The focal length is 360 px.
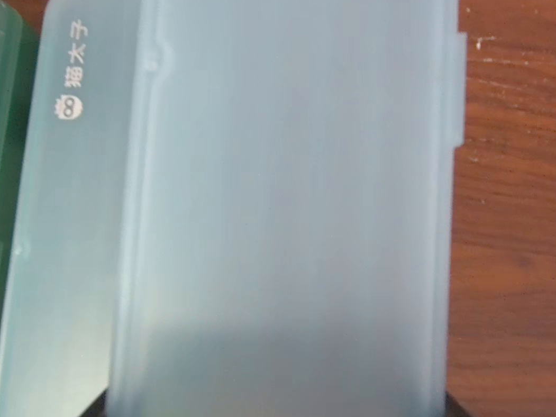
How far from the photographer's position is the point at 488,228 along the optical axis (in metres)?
0.16

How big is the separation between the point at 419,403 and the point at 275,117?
0.06m

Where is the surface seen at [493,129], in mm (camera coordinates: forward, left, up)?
(161, -93, 32)

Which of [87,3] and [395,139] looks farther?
[87,3]

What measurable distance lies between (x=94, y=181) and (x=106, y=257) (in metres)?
0.03

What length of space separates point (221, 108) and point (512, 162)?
0.14m

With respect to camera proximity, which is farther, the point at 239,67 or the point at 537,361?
the point at 537,361

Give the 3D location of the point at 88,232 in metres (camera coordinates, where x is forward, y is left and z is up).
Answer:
(0.134, 0.074, -0.009)

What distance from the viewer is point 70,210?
0.14 meters

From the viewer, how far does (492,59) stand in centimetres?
16.5

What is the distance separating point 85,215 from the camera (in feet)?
0.44

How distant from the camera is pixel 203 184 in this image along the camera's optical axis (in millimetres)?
80

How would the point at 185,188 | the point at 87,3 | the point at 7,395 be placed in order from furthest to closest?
the point at 87,3, the point at 7,395, the point at 185,188

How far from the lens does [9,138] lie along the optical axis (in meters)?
0.14

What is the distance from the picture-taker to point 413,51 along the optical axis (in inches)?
3.37

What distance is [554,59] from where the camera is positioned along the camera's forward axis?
16.5 centimetres

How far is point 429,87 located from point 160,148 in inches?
2.51

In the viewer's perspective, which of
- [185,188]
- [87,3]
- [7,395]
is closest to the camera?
[185,188]

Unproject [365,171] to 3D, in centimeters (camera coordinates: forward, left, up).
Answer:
(8.1, -2.0, 0.8)

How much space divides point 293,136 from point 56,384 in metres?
0.12

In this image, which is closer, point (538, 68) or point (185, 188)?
point (185, 188)

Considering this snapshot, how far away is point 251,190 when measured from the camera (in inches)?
3.14
